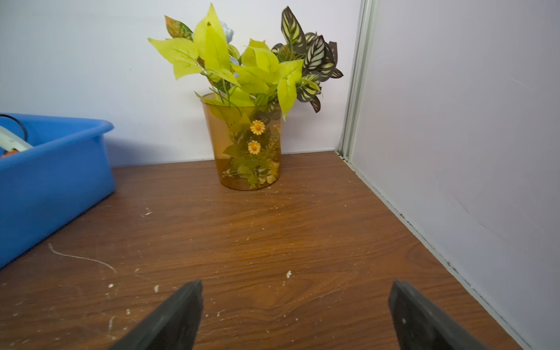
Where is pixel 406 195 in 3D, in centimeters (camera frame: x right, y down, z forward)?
(27.2, 4.1, 42.5)

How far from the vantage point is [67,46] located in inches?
16.89

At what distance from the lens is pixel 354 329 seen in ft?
0.725

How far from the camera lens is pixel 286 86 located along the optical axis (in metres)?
0.329

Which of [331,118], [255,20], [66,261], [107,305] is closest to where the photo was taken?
[107,305]

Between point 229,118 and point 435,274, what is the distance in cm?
39.3

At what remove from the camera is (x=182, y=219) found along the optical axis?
0.372 metres

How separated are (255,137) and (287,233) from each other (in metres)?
0.176

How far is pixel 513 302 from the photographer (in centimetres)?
24.7

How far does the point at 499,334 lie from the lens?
212mm

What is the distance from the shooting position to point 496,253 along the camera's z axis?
26.4 centimetres

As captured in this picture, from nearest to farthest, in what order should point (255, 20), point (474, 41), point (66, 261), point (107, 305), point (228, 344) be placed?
1. point (228, 344)
2. point (107, 305)
3. point (474, 41)
4. point (66, 261)
5. point (255, 20)

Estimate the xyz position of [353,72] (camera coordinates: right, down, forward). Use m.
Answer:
(0.199, -0.258, 0.542)

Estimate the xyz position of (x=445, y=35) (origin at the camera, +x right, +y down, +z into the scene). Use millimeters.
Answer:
(259, -203, 309)

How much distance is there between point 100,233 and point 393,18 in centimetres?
65.9

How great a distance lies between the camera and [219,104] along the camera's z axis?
1.165ft

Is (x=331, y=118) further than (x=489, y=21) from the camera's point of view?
Yes

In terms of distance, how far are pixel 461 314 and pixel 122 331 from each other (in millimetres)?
387

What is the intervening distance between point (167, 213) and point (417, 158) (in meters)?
0.487

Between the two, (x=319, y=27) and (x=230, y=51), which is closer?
(x=230, y=51)

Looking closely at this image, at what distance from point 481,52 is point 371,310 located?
347 millimetres

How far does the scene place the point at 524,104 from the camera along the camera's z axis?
0.734 feet

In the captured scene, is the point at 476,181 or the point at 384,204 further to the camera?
the point at 384,204
